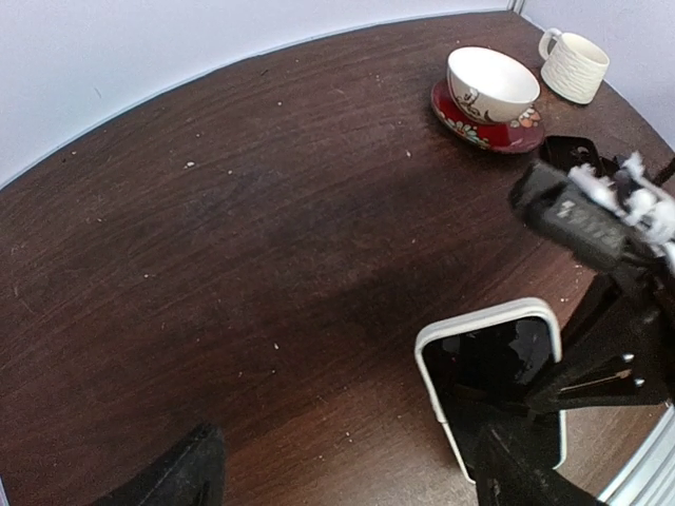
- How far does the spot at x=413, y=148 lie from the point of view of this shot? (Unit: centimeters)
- approx. 39.0 centimetres
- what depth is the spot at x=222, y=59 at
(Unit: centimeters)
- approx. 47.5 centimetres
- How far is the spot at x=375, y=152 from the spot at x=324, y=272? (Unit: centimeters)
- approx. 15.7 centimetres
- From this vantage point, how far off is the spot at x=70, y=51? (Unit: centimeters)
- approx. 32.0 centimetres
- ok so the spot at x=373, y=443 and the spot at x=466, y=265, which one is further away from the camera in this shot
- the spot at x=466, y=265
